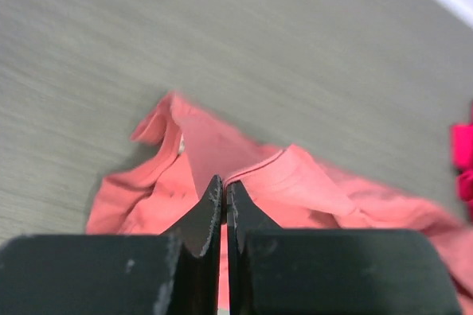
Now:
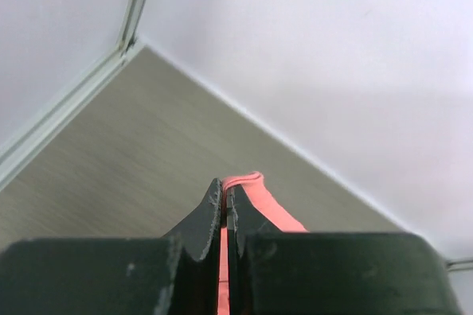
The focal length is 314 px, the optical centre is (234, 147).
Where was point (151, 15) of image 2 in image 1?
out of view
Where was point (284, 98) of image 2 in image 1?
out of view
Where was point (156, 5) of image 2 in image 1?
out of view
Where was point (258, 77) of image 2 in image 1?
out of view
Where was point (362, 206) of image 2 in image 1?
[456, 22]
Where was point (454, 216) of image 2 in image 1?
out of view
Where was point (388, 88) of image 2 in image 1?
out of view
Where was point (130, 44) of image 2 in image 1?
out of view
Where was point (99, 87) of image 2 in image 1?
out of view
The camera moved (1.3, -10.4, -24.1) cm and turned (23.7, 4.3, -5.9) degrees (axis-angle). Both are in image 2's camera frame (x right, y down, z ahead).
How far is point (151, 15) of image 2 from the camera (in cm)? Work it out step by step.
Match in image 1: out of view, so can't triangulate
Depth by eye ≈ 71.4 cm
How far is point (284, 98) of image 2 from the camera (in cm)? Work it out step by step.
Match in image 1: out of view, so can't triangulate
Depth by eye ≈ 75.2 cm
